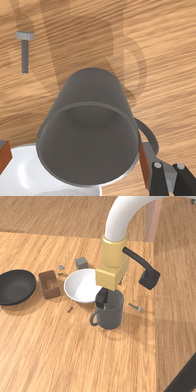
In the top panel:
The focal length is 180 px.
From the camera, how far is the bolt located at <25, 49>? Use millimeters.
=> 216
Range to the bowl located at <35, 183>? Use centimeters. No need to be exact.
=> 31
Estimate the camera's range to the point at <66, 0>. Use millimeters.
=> 206
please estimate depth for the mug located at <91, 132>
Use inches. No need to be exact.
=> 10
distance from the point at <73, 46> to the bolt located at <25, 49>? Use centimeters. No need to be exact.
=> 6
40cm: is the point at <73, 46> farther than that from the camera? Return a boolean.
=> False
